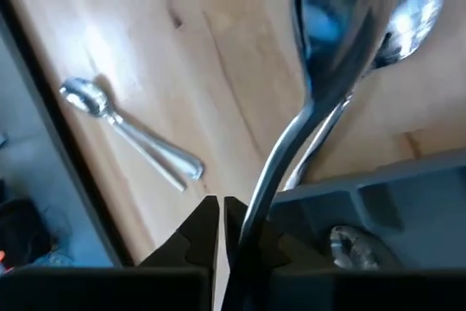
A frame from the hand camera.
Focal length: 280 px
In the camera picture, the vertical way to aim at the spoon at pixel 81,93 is up.
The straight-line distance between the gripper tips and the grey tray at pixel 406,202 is 15 cm.
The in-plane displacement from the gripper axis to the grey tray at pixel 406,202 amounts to 13 cm right and 3 cm down.
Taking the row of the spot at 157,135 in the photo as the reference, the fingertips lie below it.
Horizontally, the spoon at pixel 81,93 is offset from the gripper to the left.
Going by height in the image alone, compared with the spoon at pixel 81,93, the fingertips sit lower.
